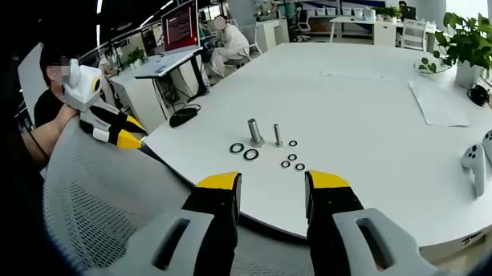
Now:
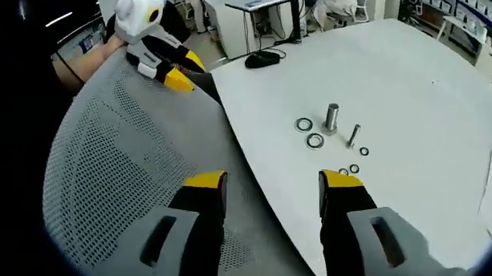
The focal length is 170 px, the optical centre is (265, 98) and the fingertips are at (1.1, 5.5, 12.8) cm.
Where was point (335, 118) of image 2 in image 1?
[257, 130]
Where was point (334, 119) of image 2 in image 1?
[256, 131]
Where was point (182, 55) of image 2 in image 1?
[123, 120]
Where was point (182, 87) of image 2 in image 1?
[133, 145]
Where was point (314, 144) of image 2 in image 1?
[251, 157]
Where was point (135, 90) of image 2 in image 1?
[94, 155]
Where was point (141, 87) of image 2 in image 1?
[99, 152]
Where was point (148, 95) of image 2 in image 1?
[106, 159]
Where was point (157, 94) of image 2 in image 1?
[113, 156]
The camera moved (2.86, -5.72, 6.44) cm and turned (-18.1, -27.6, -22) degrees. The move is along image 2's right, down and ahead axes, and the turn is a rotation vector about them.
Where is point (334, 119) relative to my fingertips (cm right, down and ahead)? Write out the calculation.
In image 1: (256, 131)
Lens distortion: small
With the camera's turn undone = (256, 131) rotated by (18.1, 27.6, 22) degrees = (339, 88)
Shift in y = 88 - 119 = -31 px
Pixels from centre = 88 - 98 = -10 px
Depth = (focal length × move down - pixels from centre × move ahead) / shift = (170 × (-5.72) - (-10) × 6.44) / (-31) = (-972.4 - (-64.4)) / (-31) = -908 / (-31) = 29.3 cm
Right of the camera ≈ 12.7 cm
Down from the camera ≈ 3.8 cm
Offset = (right, down, depth) - fingertips = (12.7, 3.8, 29.3) - (1.1, 5.5, 12.8) = (11.6, -1.7, 16.5) cm
Is that point where the fingertips would close? no
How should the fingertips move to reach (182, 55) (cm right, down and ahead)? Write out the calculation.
In image 1: (123, 120)
Lens distortion: too large to triangulate
Depth ≈ 26.8 cm
Right of the camera ≈ -14.6 cm
Down from the camera ≈ -7.6 cm
Offset = (right, down, depth) - fingertips = (-14.6, -7.6, 26.8) - (1.1, 5.5, 12.8) = (-15.7, -13.1, 14.0) cm
Is that point where the fingertips would close? no
